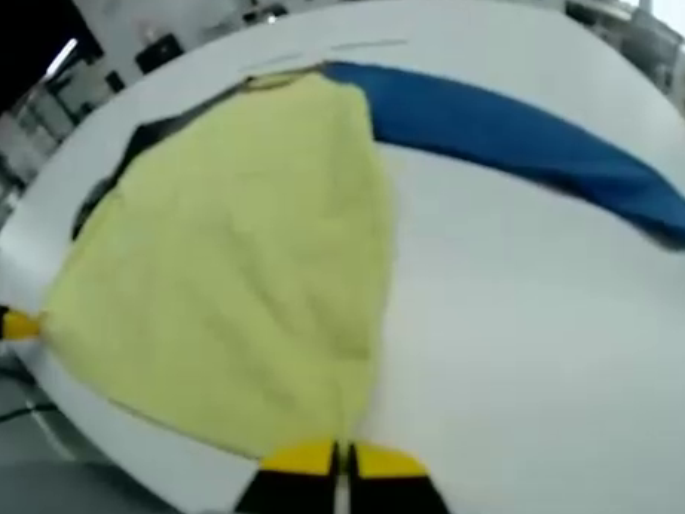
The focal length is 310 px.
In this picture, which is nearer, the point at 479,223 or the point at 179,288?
the point at 479,223

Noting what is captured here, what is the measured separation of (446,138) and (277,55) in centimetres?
43.5

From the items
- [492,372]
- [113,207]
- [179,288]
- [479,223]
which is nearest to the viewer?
[492,372]

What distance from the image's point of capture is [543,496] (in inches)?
3.15

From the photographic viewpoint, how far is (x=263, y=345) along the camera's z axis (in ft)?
0.49

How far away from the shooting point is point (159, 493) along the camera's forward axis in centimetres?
11.2

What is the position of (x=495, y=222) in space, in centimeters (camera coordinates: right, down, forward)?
(8.8, -2.2, 16.5)

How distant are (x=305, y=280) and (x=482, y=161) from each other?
0.480ft

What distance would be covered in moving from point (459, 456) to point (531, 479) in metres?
0.04

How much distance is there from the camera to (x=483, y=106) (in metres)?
0.24

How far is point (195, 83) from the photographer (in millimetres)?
537

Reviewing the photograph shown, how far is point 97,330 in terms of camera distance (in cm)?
19.1

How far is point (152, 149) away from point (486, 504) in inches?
19.36

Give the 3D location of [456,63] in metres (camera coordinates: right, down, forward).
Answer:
(0.139, -0.242, 0.311)

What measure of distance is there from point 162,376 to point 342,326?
0.375 ft

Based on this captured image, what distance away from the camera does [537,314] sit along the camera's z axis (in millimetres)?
129

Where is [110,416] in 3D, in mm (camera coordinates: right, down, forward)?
(-157, 102, 146)

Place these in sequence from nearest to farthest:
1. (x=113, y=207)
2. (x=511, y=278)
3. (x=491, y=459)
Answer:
(x=491, y=459), (x=511, y=278), (x=113, y=207)

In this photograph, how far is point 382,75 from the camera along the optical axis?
1.012 feet

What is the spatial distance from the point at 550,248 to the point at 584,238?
2.9 cm

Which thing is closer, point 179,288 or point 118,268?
point 179,288

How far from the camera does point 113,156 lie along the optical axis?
0.44 metres

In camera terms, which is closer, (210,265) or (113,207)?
(210,265)
